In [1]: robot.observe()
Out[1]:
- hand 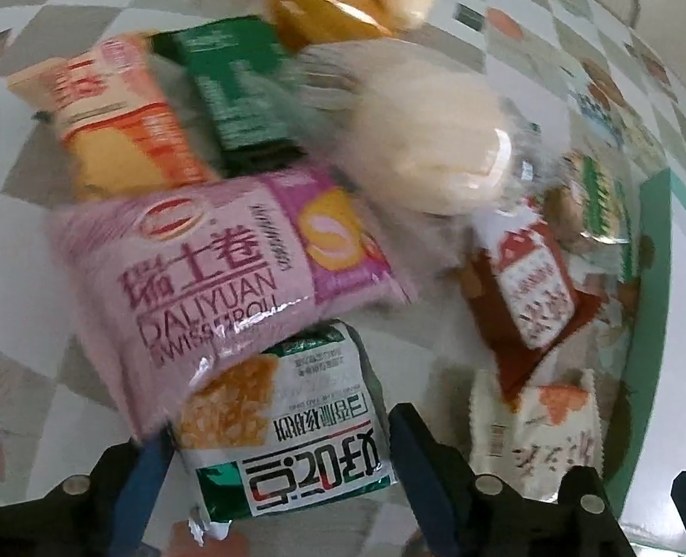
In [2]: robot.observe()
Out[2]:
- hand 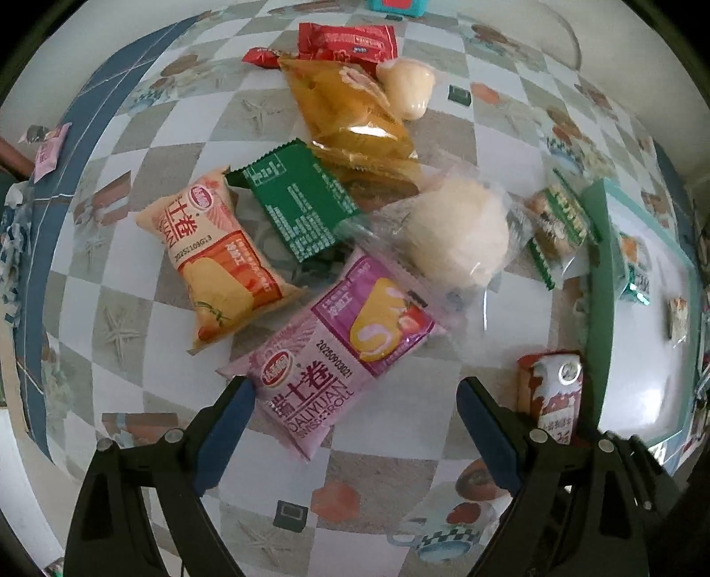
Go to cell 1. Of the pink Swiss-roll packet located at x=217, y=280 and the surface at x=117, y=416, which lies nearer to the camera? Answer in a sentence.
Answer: It's the pink Swiss-roll packet located at x=217, y=280.
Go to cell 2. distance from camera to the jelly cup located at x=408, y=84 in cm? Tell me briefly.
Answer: About 13.2 cm from the camera.
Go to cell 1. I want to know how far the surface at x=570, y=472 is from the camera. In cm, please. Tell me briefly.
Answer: Roughly 10.9 cm.
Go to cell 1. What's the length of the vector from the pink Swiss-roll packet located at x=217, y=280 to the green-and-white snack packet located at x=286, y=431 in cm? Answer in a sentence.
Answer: That's roughly 4.5 cm.
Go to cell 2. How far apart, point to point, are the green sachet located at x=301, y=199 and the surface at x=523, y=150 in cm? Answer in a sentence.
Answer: It's about 18.2 cm.
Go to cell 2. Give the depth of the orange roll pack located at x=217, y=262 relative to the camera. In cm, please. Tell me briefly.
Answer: Somewhere near 11.2 cm.
